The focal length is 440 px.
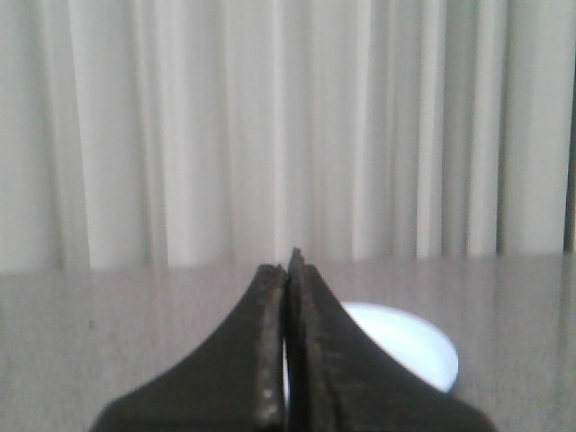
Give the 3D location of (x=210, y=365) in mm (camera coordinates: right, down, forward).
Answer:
(-12, 26, 67)

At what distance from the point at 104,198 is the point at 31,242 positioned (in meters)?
0.14

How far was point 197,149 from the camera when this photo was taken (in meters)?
0.71

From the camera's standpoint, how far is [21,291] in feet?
2.12

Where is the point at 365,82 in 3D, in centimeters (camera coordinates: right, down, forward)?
(12.1, -17.8, 69.3)

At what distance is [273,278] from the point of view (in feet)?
0.35

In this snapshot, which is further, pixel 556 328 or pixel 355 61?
pixel 355 61

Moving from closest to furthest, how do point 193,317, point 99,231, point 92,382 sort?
point 92,382, point 193,317, point 99,231

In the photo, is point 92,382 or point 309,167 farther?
point 309,167

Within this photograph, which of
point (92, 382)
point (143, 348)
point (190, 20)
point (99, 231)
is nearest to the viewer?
point (92, 382)

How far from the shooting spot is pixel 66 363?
0.43 m

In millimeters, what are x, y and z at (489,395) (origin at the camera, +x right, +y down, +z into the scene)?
(163, 163, 363)

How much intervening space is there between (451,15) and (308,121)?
10.98 inches

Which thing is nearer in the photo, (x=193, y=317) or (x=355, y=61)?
(x=193, y=317)

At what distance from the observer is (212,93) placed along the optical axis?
2.314ft

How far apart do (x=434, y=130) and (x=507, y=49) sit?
0.17m

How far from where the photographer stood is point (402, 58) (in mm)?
710

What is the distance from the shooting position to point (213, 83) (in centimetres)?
70.4

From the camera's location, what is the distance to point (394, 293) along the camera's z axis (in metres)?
0.59

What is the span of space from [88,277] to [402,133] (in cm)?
55.2

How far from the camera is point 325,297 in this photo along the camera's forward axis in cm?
9.7

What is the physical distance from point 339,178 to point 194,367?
2.204 feet

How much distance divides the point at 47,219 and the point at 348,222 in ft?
1.64
